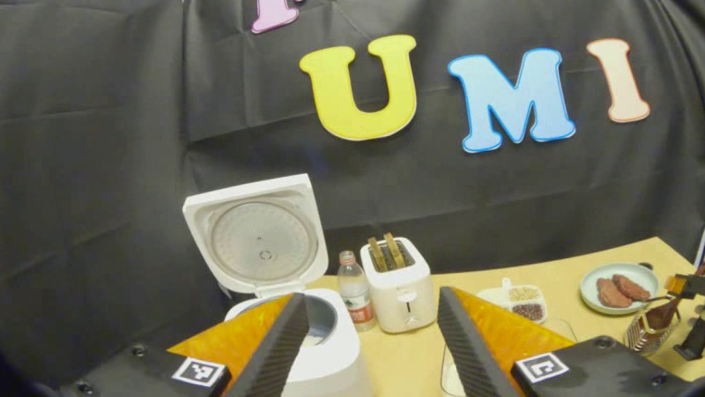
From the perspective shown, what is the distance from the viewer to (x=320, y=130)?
89.9cm

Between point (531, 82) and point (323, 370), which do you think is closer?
point (323, 370)

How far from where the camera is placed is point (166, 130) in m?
0.930

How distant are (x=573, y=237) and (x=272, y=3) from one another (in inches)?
56.54

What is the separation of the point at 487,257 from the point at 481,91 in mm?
604

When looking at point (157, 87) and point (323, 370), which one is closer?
point (323, 370)

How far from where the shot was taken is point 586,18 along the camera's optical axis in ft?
1.833

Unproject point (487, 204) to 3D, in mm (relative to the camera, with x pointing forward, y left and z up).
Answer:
(842, -413, -27)

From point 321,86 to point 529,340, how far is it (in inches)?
35.70

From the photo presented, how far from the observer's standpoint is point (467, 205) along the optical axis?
859mm

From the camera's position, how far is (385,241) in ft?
2.441

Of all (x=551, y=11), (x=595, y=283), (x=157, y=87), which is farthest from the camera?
(x=157, y=87)

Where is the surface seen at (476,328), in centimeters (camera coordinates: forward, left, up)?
(10.6, -5.1, -6.4)

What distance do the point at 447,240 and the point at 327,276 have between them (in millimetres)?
422

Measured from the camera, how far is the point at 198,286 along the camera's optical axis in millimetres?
982

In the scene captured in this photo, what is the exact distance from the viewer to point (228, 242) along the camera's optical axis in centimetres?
56.9

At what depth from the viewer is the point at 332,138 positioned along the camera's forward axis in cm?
89.7

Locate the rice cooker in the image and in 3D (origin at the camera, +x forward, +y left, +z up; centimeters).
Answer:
(308, 352), at (39.8, 7.0, -27.2)
